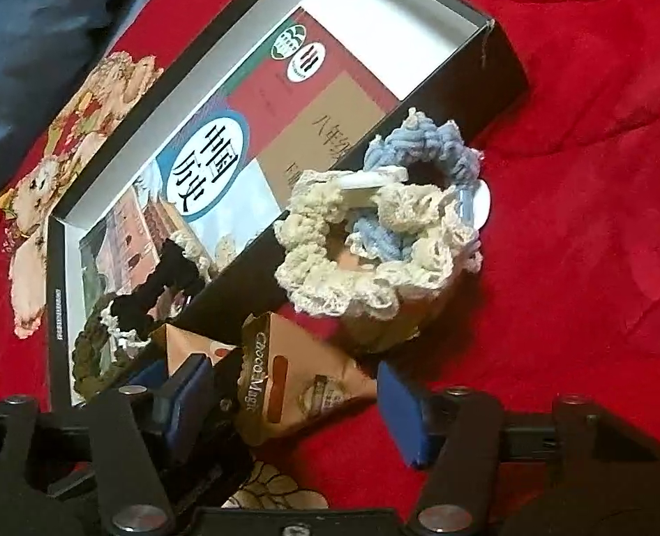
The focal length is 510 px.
<question>Distance of point (567, 428) from the lens in millimeters? Answer in JSON.</question>
<answer>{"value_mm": 79}</answer>
<question>Say whether point (653, 59) is located less than 400mm from the camera that shot this. Answer in JSON.</question>
<answer>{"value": true}</answer>
<question>How far off is point (369, 435) from whoever took this picture in millimeters? Answer in JSON.</question>
<answer>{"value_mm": 188}</answer>
<question>Give me the direct distance from point (544, 210) to point (585, 39). Measure in millimeters. Answer in JSON.</question>
<answer>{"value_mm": 87}</answer>
<question>Distance from camera to point (544, 210) minus distance to point (632, 402): what is it in millimeters? Answer in JSON.</question>
<answer>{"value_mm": 55}</answer>
<question>What's the distance to point (453, 295) from the camera position in millimeters? Answer in JSON.</question>
<answer>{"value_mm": 194}</answer>
